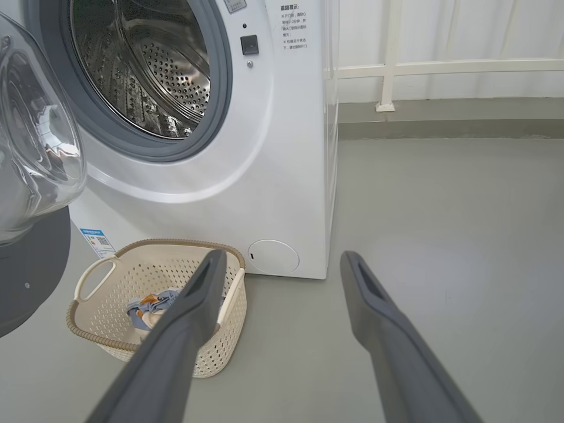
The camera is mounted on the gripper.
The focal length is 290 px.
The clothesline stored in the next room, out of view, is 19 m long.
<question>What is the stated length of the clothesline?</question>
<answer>19 m</answer>
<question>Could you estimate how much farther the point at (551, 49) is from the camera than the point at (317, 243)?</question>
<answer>43.2 cm</answer>
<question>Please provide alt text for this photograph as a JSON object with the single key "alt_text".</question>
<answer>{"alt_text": "A gripper reaches toward a laundry basket in front of a white front-loading washing machine on a grey floor."}</answer>
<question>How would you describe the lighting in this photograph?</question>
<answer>The scene is brightly and evenly lit, with only soft shadows.</answer>
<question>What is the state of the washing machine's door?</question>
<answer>Wide open</answer>
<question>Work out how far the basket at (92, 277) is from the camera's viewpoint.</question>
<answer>50.8 cm</answer>
